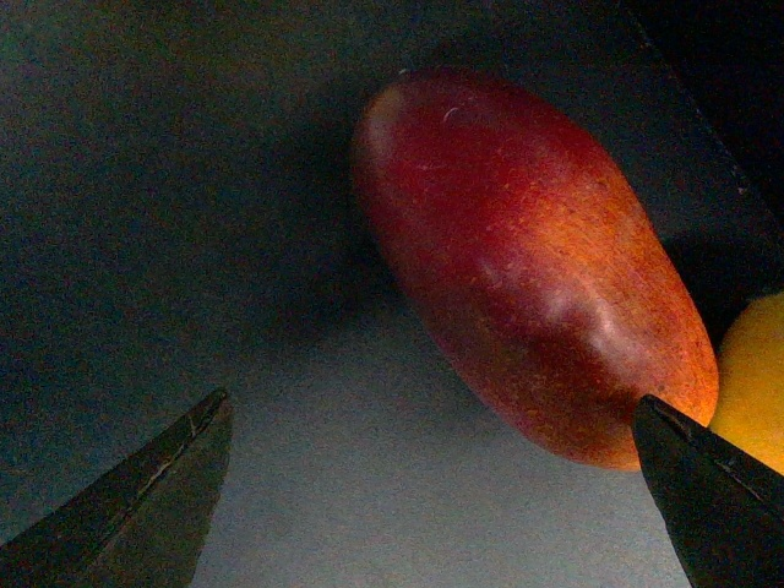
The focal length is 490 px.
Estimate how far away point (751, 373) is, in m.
0.12
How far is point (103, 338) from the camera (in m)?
0.16
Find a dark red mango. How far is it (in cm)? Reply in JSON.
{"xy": [526, 262], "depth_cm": 9.9}
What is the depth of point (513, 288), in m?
0.10
